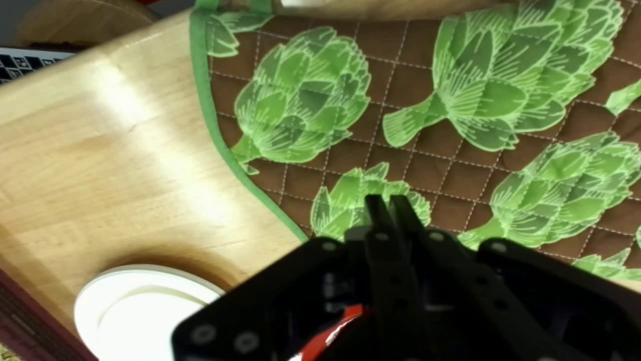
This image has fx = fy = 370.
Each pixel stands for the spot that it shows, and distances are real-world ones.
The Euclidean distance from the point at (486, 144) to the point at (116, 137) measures 22 centimeters.
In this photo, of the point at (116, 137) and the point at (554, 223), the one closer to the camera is the point at (554, 223).
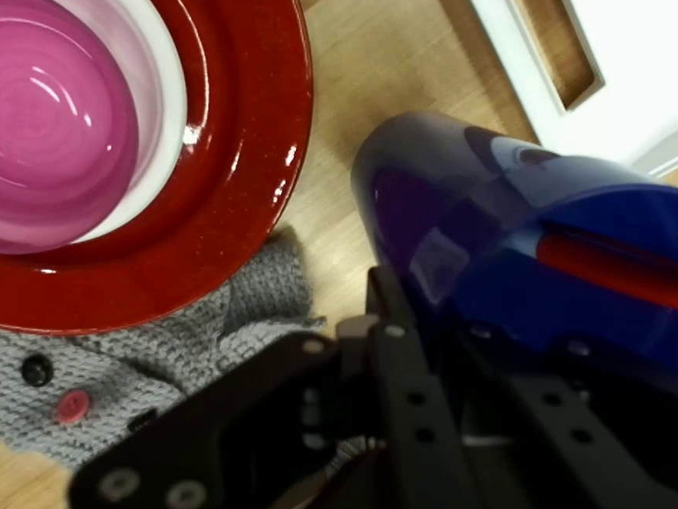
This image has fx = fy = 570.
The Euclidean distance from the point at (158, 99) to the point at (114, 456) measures 22 centimeters.
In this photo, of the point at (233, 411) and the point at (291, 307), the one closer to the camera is the point at (233, 411).
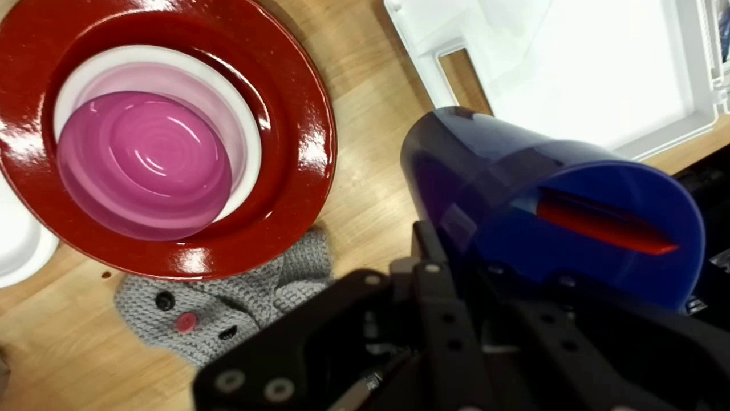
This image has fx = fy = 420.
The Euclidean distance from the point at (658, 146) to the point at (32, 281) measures 59 centimeters.
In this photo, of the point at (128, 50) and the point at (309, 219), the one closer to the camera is the point at (128, 50).
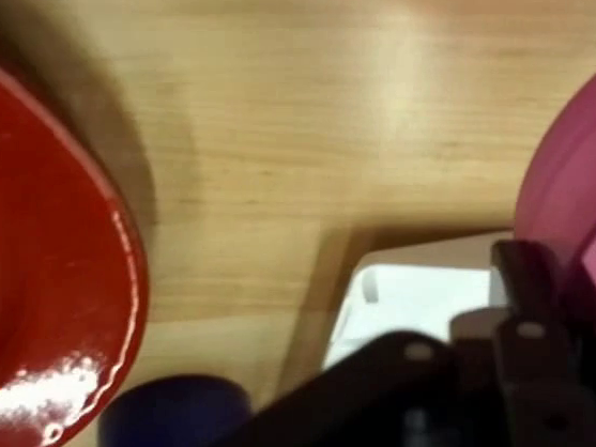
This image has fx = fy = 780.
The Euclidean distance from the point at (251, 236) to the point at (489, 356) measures 16 centimeters.
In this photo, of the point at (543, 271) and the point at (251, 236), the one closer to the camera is the point at (543, 271).
